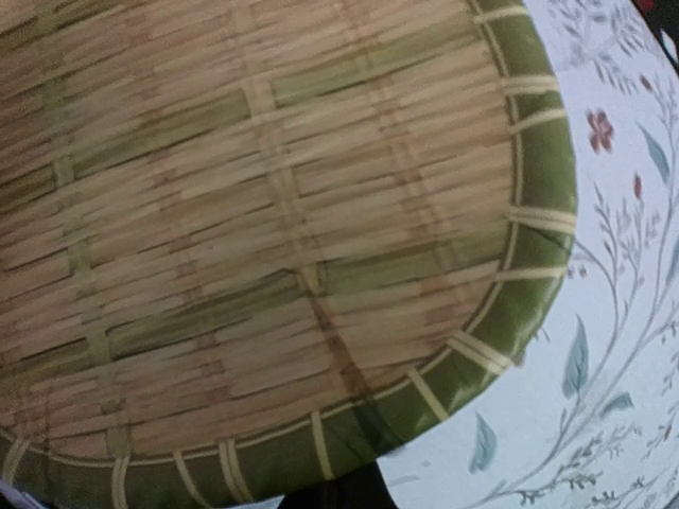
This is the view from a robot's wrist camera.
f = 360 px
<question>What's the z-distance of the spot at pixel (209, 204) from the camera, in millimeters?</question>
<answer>approx. 84 mm</answer>
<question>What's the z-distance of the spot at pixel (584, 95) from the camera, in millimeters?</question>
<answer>approx. 99 mm</answer>
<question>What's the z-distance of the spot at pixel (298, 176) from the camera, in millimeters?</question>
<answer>approx. 86 mm</answer>
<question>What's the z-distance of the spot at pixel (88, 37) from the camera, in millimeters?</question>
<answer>approx. 73 mm</answer>
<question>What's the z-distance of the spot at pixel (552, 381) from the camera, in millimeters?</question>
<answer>approx. 106 mm</answer>
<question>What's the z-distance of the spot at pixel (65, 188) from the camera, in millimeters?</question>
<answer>approx. 78 mm</answer>
